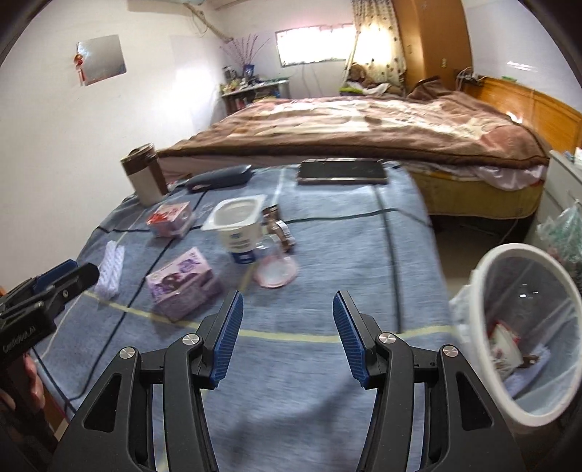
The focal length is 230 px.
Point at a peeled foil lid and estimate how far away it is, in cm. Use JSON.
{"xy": [275, 272], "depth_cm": 23.7}
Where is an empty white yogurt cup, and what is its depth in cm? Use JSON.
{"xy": [238, 229], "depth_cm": 22.4}
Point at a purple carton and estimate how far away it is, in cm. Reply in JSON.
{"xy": [181, 287], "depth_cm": 19.9}
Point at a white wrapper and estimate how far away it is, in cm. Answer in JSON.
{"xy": [111, 269], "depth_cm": 26.2}
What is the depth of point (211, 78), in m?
1.90
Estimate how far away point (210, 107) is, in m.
2.00
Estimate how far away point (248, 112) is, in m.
1.34
